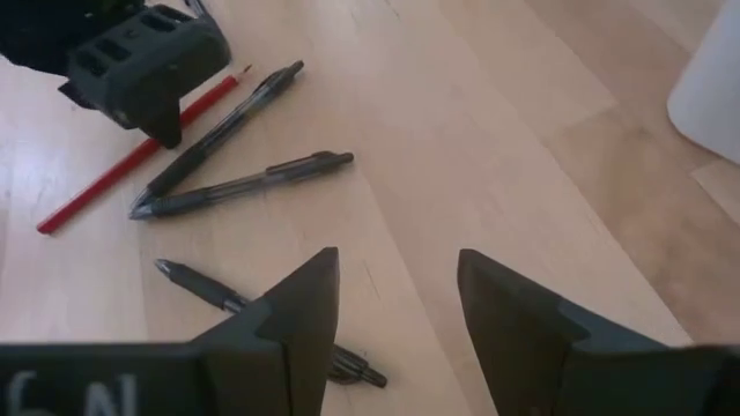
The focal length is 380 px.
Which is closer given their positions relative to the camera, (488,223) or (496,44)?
(488,223)

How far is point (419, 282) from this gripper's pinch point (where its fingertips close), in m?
0.07

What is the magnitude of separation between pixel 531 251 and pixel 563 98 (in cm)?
9.1

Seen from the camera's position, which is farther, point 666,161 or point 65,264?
point 65,264

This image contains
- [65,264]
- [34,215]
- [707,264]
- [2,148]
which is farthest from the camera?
[2,148]

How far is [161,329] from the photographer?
196 mm

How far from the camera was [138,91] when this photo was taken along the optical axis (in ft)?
0.51

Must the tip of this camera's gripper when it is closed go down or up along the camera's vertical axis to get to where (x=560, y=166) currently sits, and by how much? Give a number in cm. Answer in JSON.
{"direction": "up", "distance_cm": 3.9}

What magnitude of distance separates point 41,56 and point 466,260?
21.0 centimetres

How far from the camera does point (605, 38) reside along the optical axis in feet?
0.71

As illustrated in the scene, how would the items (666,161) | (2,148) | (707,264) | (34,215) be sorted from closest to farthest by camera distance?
(707,264), (666,161), (34,215), (2,148)

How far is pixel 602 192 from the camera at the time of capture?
7.01 inches

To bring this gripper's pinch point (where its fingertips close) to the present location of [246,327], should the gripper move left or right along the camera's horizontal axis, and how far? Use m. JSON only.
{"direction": "left", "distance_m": 0.030}

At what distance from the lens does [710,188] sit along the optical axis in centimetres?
16.9

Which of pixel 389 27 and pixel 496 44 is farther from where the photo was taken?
pixel 389 27

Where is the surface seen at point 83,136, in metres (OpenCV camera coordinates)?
(-0.212, -0.053, 0.274)

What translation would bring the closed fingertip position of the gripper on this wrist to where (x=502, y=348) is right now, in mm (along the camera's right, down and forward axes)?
(18, 12, -28)

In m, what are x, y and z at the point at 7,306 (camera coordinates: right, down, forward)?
(-0.218, 0.059, 0.223)

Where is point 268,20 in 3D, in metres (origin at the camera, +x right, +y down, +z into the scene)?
(-0.078, -0.145, 0.287)

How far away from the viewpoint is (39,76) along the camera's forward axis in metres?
0.32

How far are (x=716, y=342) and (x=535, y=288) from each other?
12.4 cm

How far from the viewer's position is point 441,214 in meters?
0.19

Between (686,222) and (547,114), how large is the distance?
3.21 inches

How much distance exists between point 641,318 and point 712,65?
108mm

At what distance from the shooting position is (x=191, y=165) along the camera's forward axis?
0.770 ft

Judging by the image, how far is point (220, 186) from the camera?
0.725 ft

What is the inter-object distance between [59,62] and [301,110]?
122mm
